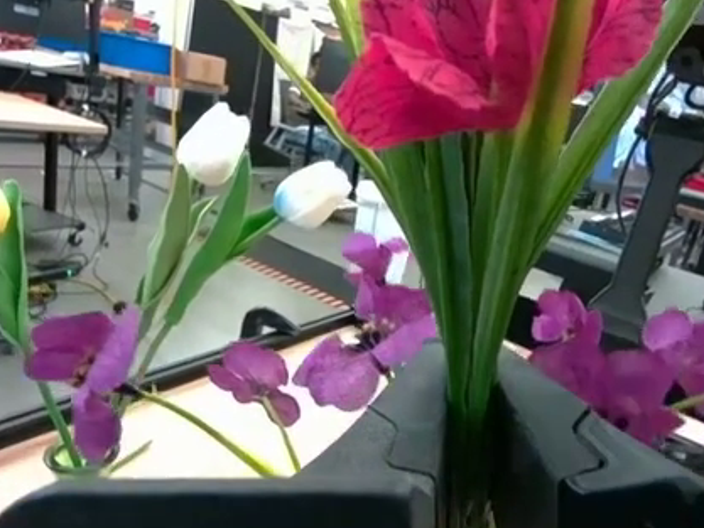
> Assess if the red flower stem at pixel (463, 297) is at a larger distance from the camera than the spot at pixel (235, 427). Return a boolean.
False
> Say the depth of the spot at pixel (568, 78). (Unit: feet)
Approx. 0.2 feet
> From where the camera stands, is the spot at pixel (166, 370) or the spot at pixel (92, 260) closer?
The spot at pixel (166, 370)
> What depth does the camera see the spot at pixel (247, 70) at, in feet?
Approx. 15.9 feet
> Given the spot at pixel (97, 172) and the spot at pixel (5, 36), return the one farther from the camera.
The spot at pixel (97, 172)
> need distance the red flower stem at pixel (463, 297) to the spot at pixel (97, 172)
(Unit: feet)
Approx. 14.9 feet
